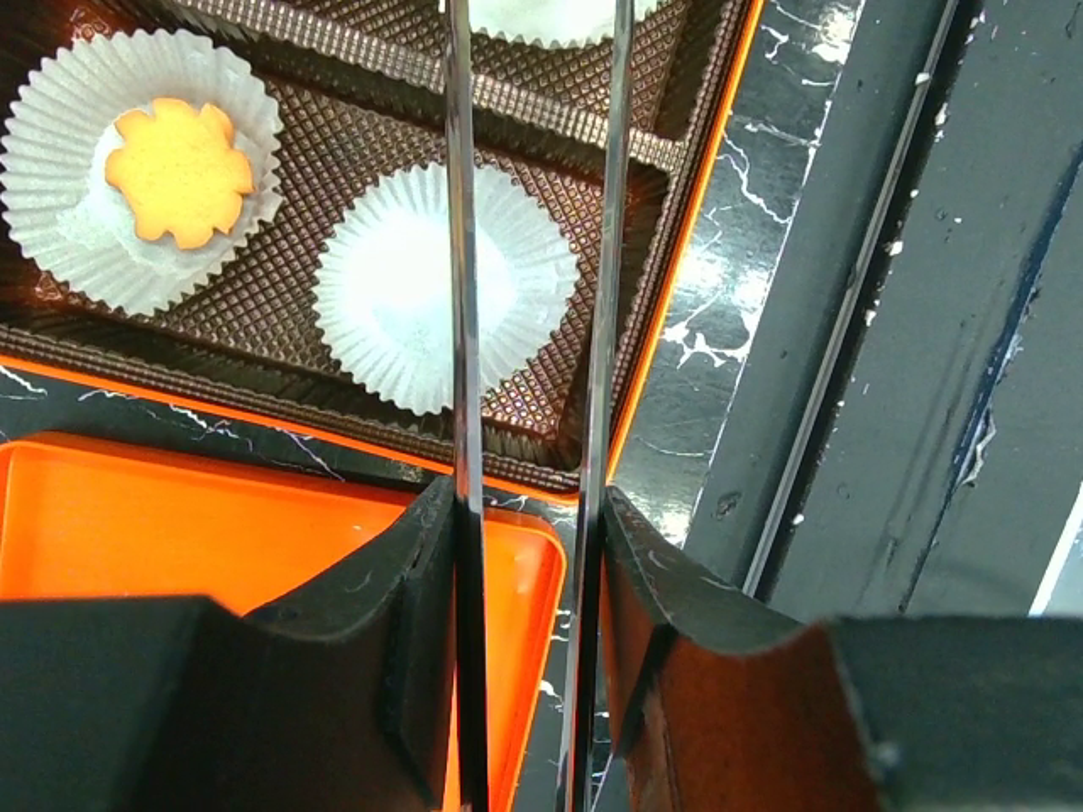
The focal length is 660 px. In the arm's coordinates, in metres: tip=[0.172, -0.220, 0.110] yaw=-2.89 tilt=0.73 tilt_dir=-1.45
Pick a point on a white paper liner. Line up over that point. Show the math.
White paper liner: at (73, 224)
Going straight down, the gripper lands at: (513, 443)
Error right in the image ≈ -0.135 m
Error up in the image ≈ 0.066 m
Image right, in the arm's axes = (cos(yaw), sin(yaw)) = (cos(-2.89), sin(-2.89)) = (-0.969, -0.249)
Image up, in the arm's axes = (-sin(yaw), cos(yaw)) = (0.249, -0.969)
Move = error right × image right + error up × image up = -0.135 × (-0.969, -0.249) + 0.066 × (0.249, -0.969) = (0.147, -0.030) m
New position = tip + move = (0.172, -0.220) + (0.147, -0.030) = (0.319, -0.250) m
Length of the move = √(0.147² + (-0.030)²) = 0.150 m
Lined up already (within 0.02 m)? 0.150 ≥ 0.02, so no
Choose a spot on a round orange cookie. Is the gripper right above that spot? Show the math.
Round orange cookie: at (178, 170)
Going straight down, the gripper lands at: (513, 443)
Error right in the image ≈ -0.103 m
Error up in the image ≈ 0.083 m
Image right, in the arm's axes = (cos(yaw), sin(yaw)) = (cos(-2.89), sin(-2.89)) = (-0.969, -0.249)
Image up, in the arm's axes = (-sin(yaw), cos(yaw)) = (0.249, -0.969)
Move = error right × image right + error up × image up = -0.103 × (-0.969, -0.249) + 0.083 × (0.249, -0.969) = (0.120, -0.055) m
New position = tip + move = (0.172, -0.220) + (0.120, -0.055) = (0.292, -0.275) m
Length of the move = √(0.120² + (-0.055)²) = 0.132 m
Lined up (within 0.02 m)? 0.132 ≥ 0.02, so no
